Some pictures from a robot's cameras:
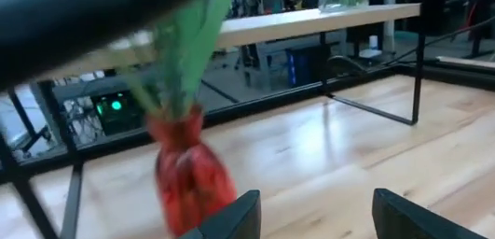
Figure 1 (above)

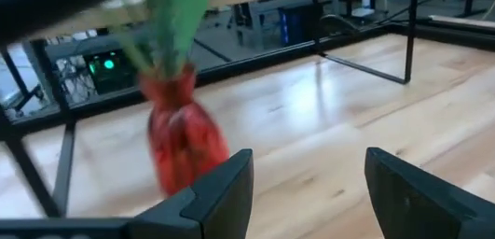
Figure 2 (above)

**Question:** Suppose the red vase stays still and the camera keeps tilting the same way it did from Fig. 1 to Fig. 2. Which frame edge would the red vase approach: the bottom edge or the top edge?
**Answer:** The top edge

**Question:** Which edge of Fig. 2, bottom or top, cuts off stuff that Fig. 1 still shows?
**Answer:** Top

